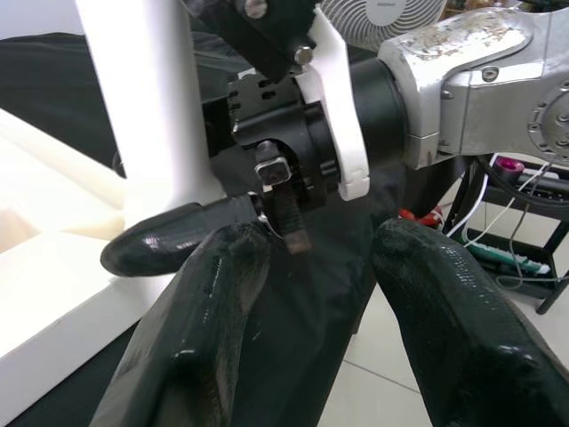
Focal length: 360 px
Q1. Tell me how far into the scene the surface at (284,57) sits, measured from the camera. Answer in a sentence.
A1. The photo places the surface at (284,57) at a depth of 11.3 cm.

Q2. Out of the surface at (322,52) and the surface at (36,406), which is closer in? Answer in a sentence.
A2. Measured from the camera, the closer of the surface at (322,52) and the surface at (36,406) is the surface at (322,52).

Q3. From the camera's point of view, is the surface at (107,253) or the surface at (232,37) farther away? Answer in a sentence.
A3. Comparing the surface at (232,37) with the surface at (107,253), the object at greater depth is the surface at (107,253).

Q4. Distance from the surface at (388,102) to the surface at (284,57)? Answer in a sentence.
A4. The surface at (284,57) and the surface at (388,102) are 5.1 cm apart.

Q5. what depth is the surface at (388,102) at
Answer in a sentence.
A5. The range from the camera to the surface at (388,102) is 14.4 cm.

Q6. Could you estimate how far the surface at (283,205) is from the camera? Answer in a sentence.
A6. The photo places the surface at (283,205) at a depth of 13.4 cm.

